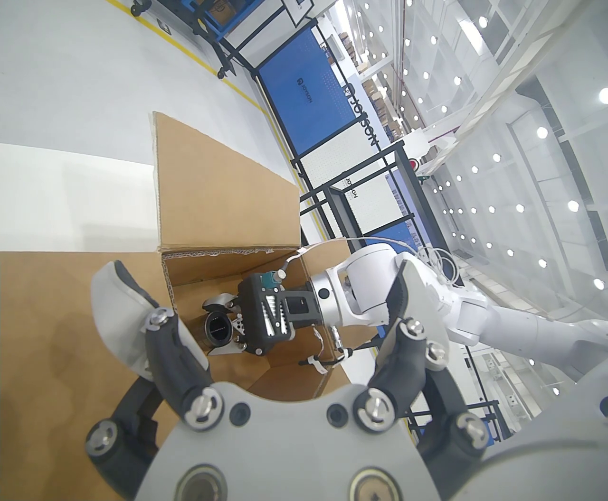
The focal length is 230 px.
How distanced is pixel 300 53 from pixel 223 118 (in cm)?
202.3

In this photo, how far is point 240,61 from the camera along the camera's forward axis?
3.057m

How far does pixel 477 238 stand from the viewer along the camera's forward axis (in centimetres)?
534.0

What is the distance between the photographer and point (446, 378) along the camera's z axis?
76 mm

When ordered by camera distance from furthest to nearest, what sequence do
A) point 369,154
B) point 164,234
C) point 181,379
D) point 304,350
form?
1. point 369,154
2. point 304,350
3. point 164,234
4. point 181,379

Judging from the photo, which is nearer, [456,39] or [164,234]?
[164,234]

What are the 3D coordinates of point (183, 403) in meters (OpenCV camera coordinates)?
(-0.030, 0.041, 0.061)

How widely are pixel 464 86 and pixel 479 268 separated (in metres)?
4.003

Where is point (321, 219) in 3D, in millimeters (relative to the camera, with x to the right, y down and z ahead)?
(468, -530, 3450)

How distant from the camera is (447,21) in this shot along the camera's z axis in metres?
3.206

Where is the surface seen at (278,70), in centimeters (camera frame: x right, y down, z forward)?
(-18.8, -271.8, 325.7)

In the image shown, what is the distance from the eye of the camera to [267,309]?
20.8 cm

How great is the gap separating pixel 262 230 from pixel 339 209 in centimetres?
82.4

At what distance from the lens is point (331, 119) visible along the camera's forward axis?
10.145 ft

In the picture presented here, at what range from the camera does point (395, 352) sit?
7.6cm

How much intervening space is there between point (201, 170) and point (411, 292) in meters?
0.225

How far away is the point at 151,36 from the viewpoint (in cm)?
158.4

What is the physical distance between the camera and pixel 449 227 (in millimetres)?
5548

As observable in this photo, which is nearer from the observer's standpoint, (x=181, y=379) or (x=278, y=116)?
(x=181, y=379)

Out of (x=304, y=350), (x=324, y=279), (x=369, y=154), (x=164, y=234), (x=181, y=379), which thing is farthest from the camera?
(x=369, y=154)

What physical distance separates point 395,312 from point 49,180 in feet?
1.316

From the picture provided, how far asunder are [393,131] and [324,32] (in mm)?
2226

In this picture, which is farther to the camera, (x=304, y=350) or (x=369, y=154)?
(x=369, y=154)
